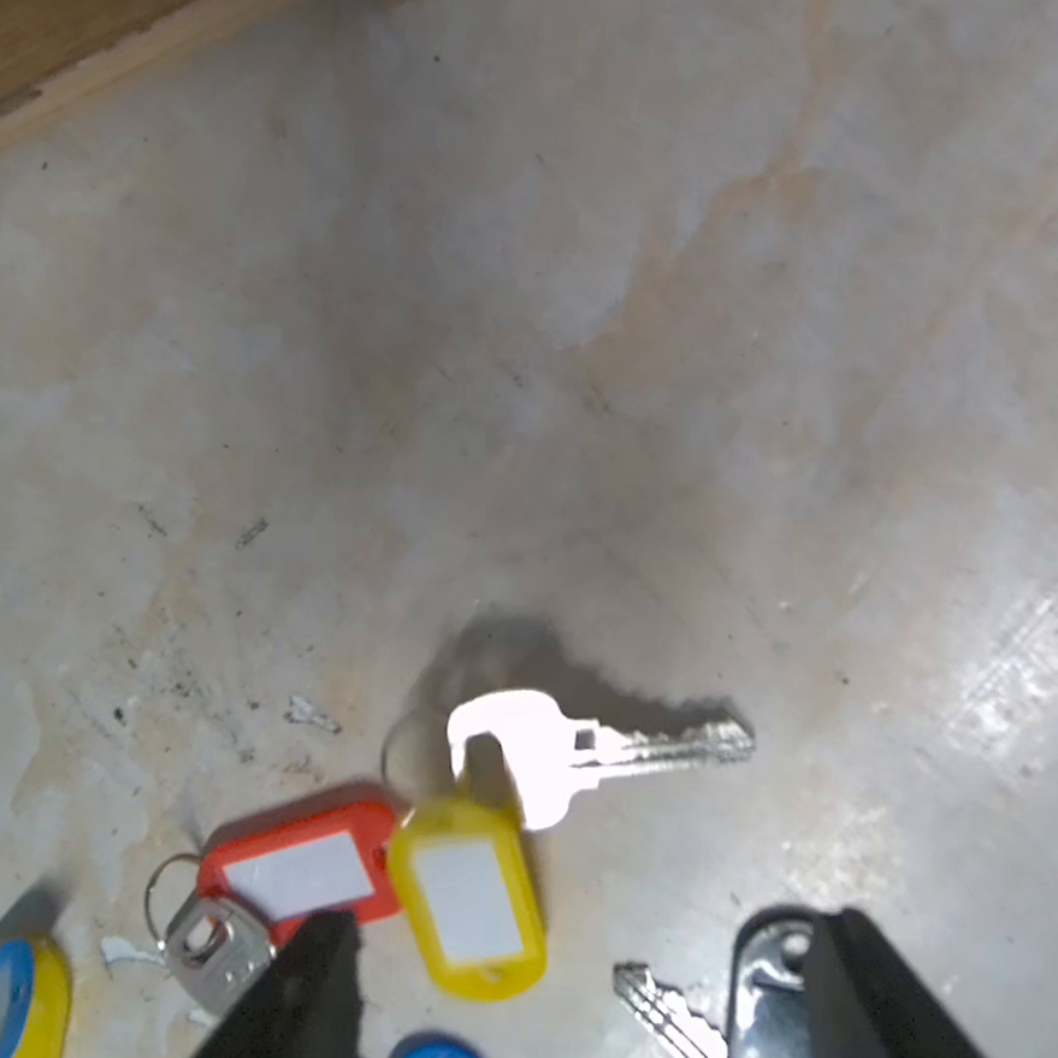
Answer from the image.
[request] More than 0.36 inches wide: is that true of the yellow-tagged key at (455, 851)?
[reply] Yes.
